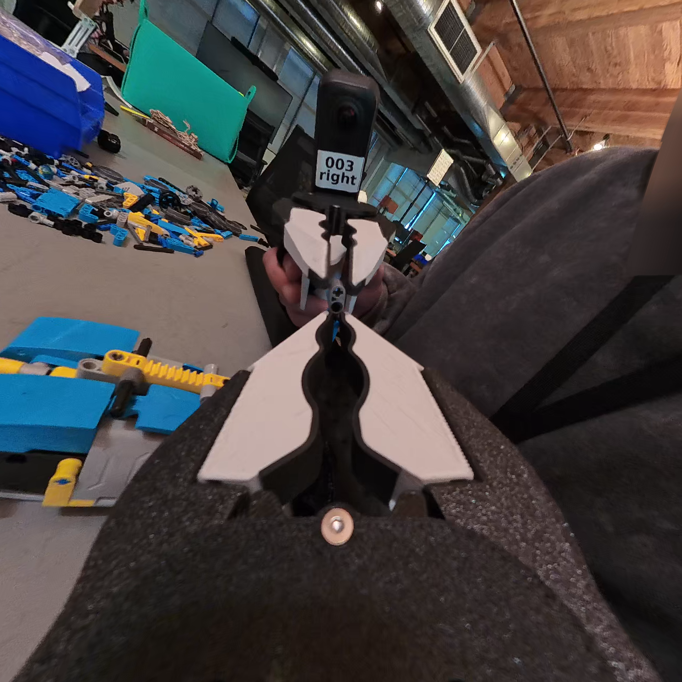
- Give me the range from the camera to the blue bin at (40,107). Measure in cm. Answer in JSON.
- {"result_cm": 33.8}
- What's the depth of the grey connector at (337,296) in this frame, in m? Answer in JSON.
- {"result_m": 0.137}
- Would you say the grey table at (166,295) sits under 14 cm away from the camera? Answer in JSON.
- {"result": false}
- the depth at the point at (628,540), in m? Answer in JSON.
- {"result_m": 0.156}
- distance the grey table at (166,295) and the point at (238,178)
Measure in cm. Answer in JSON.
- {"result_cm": 329.4}
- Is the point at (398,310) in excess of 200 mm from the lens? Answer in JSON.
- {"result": true}
